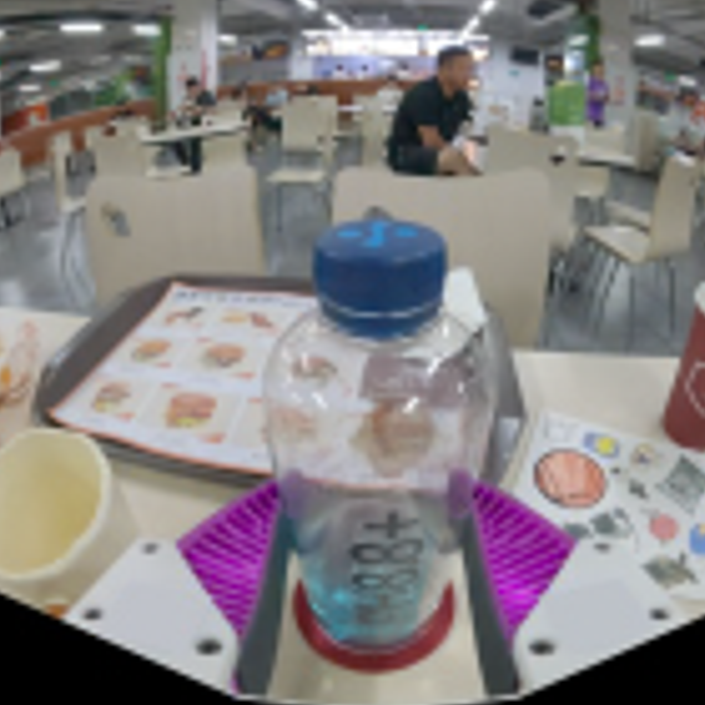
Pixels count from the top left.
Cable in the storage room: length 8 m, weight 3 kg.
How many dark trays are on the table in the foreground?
One

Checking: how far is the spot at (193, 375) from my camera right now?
15.1 inches.

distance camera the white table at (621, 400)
13.9 inches.

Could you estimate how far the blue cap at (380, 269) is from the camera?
3.2 inches.

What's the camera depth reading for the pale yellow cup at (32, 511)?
7.1 inches.

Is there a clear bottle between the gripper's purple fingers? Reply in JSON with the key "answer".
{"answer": "yes"}

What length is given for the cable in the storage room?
8 m

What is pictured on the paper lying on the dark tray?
Burgers and other food items

